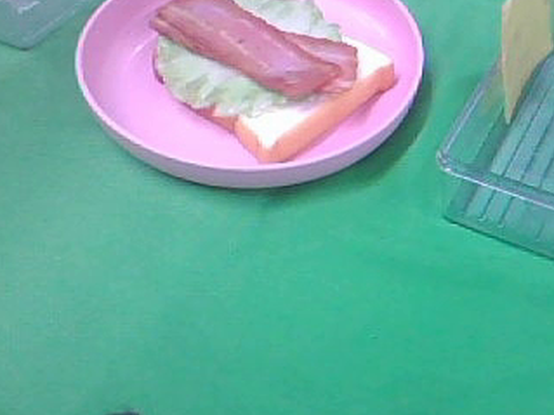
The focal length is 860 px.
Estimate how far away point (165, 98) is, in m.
0.52
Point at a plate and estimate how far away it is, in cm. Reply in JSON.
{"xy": [158, 129], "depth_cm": 50.5}
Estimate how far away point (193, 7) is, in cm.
53.8
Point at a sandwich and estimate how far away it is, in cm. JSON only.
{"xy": [254, 61], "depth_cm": 50.7}
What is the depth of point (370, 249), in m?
0.46
